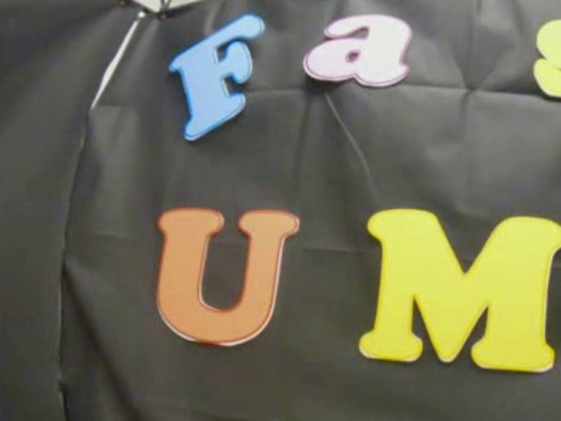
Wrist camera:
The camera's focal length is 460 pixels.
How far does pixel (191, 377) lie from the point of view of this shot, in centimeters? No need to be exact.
90 centimeters.

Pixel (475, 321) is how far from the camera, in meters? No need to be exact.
0.71 meters.

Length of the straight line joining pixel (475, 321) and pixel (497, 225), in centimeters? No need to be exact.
20 centimeters.

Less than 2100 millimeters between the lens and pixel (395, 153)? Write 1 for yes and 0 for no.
1

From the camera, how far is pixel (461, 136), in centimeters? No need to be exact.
81 centimeters.

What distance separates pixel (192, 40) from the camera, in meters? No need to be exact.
1.20 meters.

